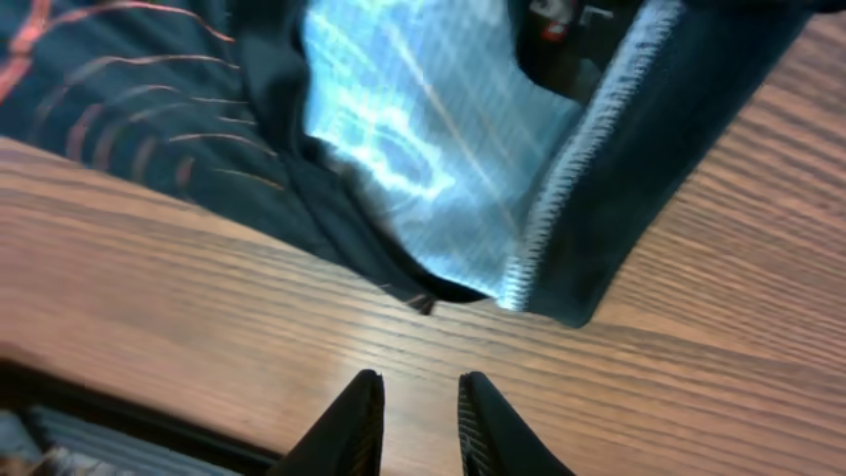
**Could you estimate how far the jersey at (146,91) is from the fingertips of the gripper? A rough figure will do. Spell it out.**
five inches

